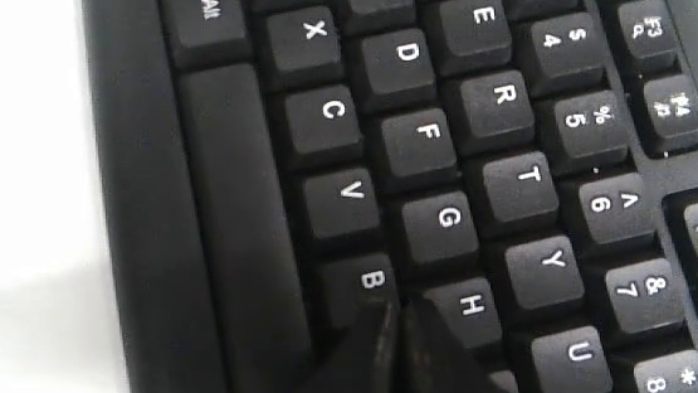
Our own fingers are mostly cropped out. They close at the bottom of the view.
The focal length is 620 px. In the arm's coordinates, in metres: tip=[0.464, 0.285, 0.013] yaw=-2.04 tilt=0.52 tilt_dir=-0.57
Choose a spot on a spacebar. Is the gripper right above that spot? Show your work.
Spacebar: pixel (230, 217)
Spot straight below the gripper: (398, 376)
Error right in the picture ~ -0.035 m
Error up in the picture ~ 0.032 m
Picture right, in the arm's axes = (cos(yaw), sin(yaw)) = (cos(-2.04), sin(-2.04)) = (-0.452, -0.892)
Picture up, in the arm's axes = (-sin(yaw), cos(yaw)) = (0.892, -0.452)
Move = error right * picture right + error up * picture up = -0.035 * (-0.452, -0.892) + 0.032 * (0.892, -0.452) = (0.044, 0.017) m
New position = tip + move = (0.464, 0.285) + (0.044, 0.017) = (0.508, 0.302) m
Distance to move = sqrt(0.044**2 + 0.017**2) = 0.047 m
Lined up (within 0.02 m)? 0.047 >= 0.02, so no
